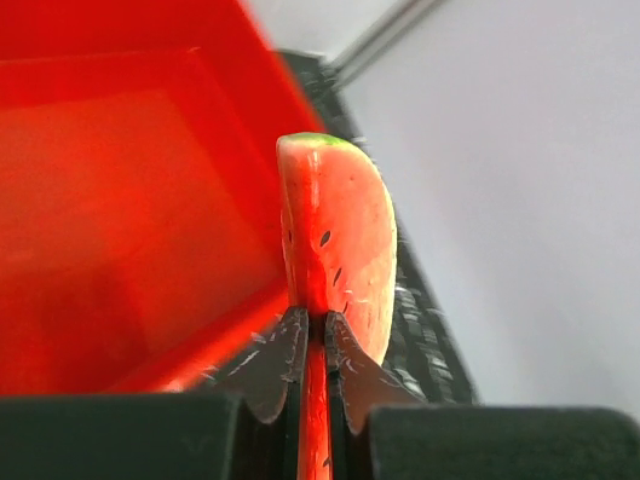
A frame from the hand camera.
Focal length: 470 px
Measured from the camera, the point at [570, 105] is 0.54 m away.
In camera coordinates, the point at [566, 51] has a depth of 0.53 m.
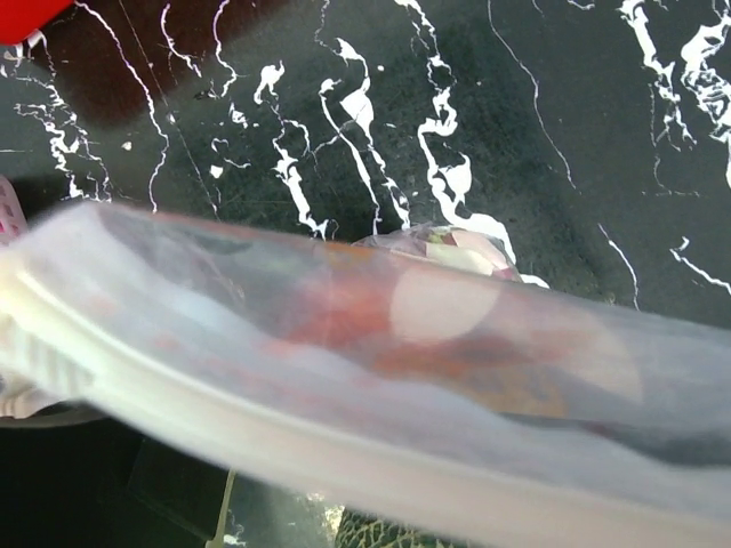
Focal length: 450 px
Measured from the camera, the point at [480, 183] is 0.23 m away.
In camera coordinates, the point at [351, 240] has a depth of 0.23 m.
